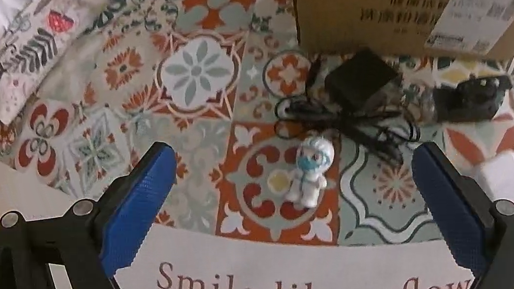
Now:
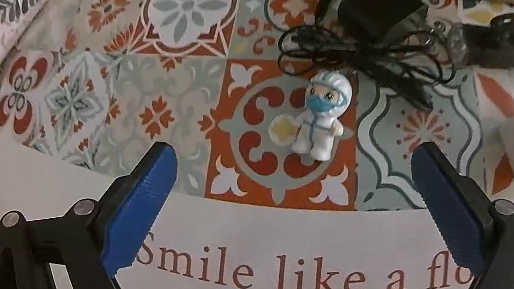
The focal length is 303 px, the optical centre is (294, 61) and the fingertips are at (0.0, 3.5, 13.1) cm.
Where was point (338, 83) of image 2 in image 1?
[322, 147]
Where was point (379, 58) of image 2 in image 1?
[358, 124]
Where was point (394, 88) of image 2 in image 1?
[371, 147]
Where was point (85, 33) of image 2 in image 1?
[103, 90]
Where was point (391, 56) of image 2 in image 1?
[368, 121]
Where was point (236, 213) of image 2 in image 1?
[241, 248]
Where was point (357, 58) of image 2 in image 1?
[340, 124]
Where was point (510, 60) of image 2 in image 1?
[477, 115]
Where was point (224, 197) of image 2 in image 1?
[231, 235]
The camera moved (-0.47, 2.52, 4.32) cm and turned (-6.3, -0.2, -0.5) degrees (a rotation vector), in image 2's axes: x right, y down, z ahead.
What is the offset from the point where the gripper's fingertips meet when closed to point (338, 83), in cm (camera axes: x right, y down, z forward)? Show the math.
In image 1: (322, 147)
Lens distortion: too large to triangulate
Depth by eye ≈ 17.0 cm
Right of the camera = (x − centre x) × depth / focal length = (338 − 294) × 17.0 / 303 = 2.5 cm
Down from the camera = (y − centre y) × depth / focal length = (83 − 61) × 17.0 / 303 = 1.2 cm
From the fingertips = (right, down, depth) − fingertips = (2.5, 1.2, 17.0) − (0.0, 3.5, 13.1) = (2.5, -2.3, 3.9) cm
If I closed now, would that point be between the fingertips? no
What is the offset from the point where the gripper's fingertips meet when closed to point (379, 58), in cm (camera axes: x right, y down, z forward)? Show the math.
In image 1: (358, 124)
Lens distortion: too large to triangulate
Depth by eye ≈ 18.9 cm
Right of the camera ≈ 5.5 cm
Down from the camera ≈ -0.2 cm
From the fingertips = (right, down, depth) − fingertips = (5.5, -0.2, 18.9) − (0.0, 3.5, 13.1) = (5.5, -3.7, 5.8) cm
If I closed now, would that point be between the fingertips? no
